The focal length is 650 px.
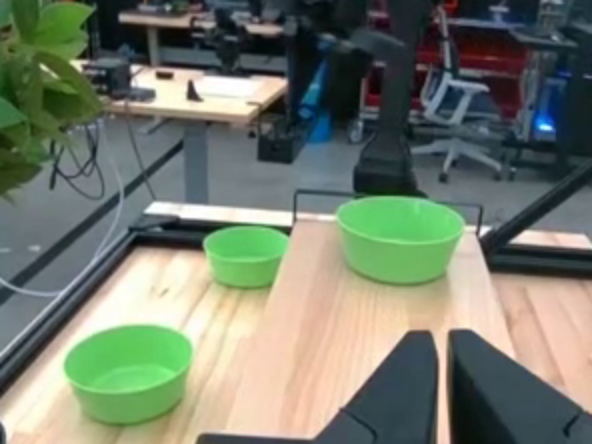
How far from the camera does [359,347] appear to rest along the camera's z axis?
1.561 ft

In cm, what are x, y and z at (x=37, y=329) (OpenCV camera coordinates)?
(-27.7, 11.7, 74.1)

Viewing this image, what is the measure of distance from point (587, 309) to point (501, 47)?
9.699 ft

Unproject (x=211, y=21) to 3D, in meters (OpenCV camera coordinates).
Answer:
(-0.445, -1.091, 3.673)

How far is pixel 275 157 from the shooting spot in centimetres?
218.4

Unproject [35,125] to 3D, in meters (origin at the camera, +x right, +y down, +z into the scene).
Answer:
(-0.127, -0.047, 0.341)

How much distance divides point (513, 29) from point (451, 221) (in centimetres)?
319.4

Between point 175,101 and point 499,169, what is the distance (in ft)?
6.698

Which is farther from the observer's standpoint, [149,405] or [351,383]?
[149,405]

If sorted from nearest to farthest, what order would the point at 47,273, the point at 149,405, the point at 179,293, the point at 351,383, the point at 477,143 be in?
the point at 351,383 < the point at 149,405 < the point at 179,293 < the point at 47,273 < the point at 477,143

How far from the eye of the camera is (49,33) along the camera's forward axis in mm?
344

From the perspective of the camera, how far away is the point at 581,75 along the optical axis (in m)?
3.350

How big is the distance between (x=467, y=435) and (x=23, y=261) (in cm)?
285.4

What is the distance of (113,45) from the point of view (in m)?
3.859

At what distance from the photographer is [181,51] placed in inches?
147.43

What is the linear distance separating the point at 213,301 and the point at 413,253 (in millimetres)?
363

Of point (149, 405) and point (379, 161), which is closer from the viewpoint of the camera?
point (149, 405)

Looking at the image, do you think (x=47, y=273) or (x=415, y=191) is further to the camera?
(x=47, y=273)

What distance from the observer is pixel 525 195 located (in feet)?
10.785

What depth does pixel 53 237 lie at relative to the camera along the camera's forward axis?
2.925 m

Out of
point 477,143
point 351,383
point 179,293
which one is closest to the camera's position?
point 351,383

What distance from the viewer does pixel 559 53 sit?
339.2cm

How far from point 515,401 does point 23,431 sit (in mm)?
625
